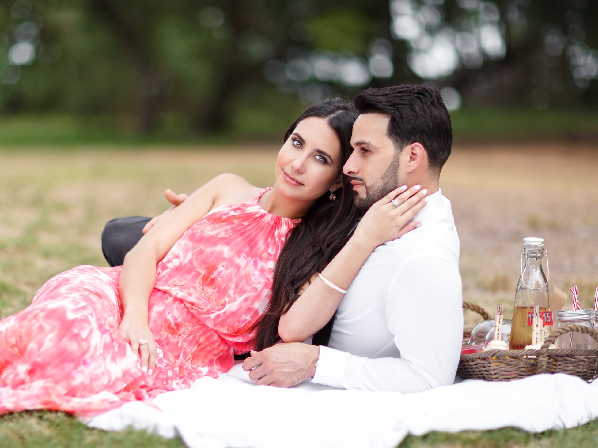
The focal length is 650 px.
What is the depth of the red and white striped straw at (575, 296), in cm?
314.6
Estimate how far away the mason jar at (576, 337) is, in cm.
302.5
